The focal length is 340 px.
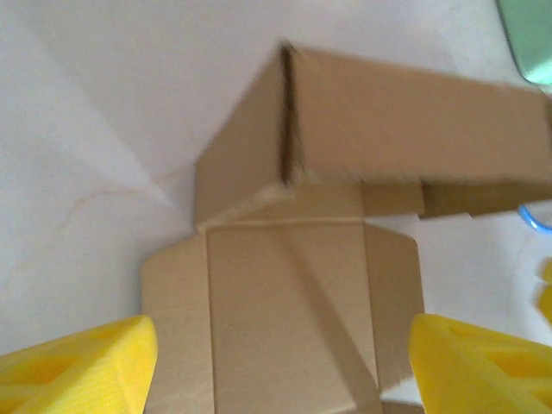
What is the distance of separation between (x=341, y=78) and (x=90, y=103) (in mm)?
182

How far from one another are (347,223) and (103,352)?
24.6 centimetres

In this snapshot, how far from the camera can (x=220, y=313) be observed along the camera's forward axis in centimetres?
24.2

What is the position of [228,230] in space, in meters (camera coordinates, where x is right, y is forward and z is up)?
(-0.035, 0.252, -0.018)

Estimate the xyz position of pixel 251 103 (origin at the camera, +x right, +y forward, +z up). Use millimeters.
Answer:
(-11, 145, 44)

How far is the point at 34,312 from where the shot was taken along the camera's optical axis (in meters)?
0.20

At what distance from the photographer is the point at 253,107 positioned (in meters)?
0.14

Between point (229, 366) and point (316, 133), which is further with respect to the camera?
point (229, 366)

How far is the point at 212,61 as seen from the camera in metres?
0.27

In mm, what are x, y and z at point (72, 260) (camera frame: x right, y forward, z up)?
(-127, 209, -34)

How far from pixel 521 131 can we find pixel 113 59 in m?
0.25

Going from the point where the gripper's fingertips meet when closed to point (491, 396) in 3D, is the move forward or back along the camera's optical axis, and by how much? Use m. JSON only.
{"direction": "back", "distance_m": 0.034}

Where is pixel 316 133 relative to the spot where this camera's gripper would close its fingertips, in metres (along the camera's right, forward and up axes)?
(0.012, 0.020, 0.059)

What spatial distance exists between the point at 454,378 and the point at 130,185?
0.703 feet

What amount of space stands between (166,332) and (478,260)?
31.9 cm

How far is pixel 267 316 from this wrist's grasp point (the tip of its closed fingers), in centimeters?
17.0

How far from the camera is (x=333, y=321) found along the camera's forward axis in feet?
0.91

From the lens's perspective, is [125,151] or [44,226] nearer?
[44,226]

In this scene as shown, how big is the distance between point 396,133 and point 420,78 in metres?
0.03

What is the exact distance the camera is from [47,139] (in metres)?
0.21

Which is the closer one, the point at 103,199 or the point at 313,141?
the point at 313,141

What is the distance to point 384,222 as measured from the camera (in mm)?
314

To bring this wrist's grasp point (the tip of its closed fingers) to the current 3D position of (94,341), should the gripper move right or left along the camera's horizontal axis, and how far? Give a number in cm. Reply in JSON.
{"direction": "left", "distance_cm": 4.2}

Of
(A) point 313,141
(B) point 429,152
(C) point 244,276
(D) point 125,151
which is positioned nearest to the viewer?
(A) point 313,141

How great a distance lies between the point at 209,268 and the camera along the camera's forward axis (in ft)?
0.80

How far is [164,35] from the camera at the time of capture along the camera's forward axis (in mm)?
252

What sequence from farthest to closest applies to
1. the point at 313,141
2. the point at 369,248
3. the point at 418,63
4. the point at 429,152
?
the point at 418,63 > the point at 369,248 > the point at 429,152 > the point at 313,141
